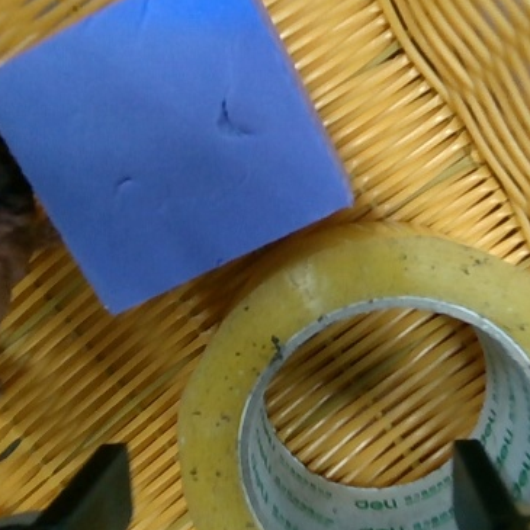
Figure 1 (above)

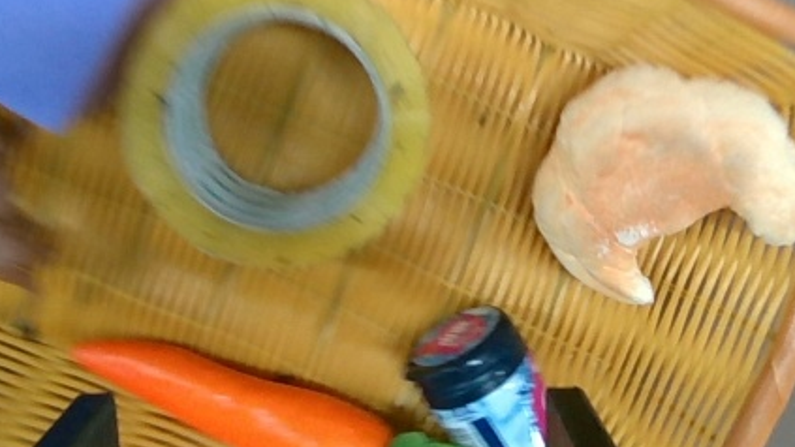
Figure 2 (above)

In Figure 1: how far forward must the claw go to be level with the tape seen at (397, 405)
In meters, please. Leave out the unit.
0.023

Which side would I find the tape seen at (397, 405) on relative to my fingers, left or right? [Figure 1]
right

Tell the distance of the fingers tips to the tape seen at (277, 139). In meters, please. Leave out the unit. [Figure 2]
0.163

